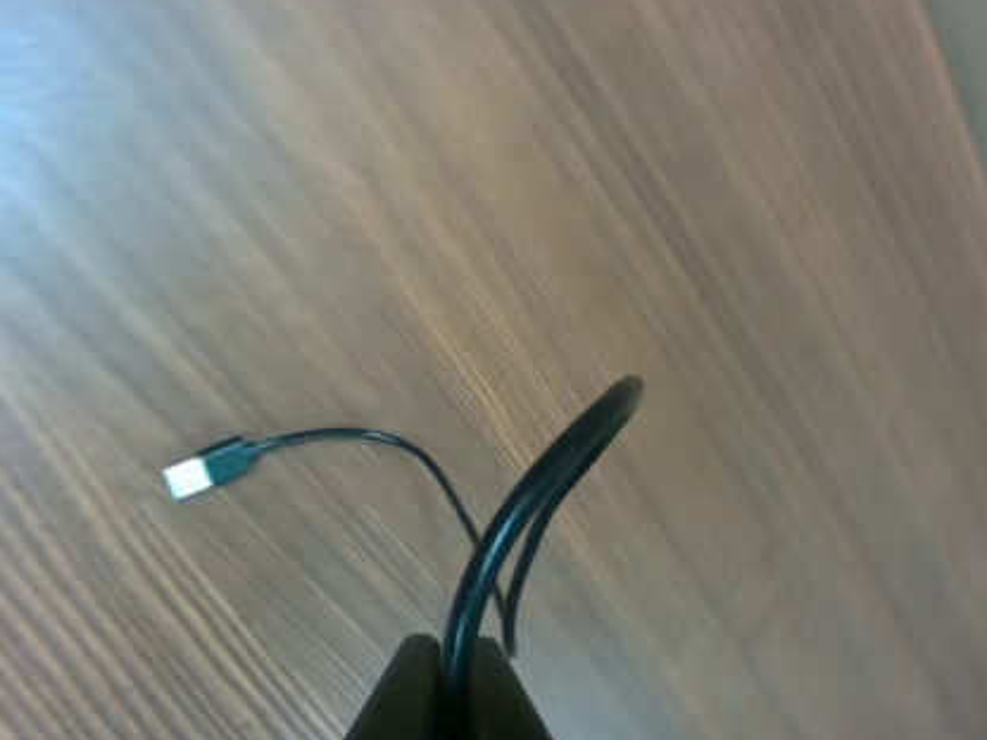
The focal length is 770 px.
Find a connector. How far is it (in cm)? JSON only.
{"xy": [222, 462], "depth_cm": 28.1}
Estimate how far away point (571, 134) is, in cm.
34.4
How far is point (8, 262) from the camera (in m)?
0.250
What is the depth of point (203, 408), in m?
0.279
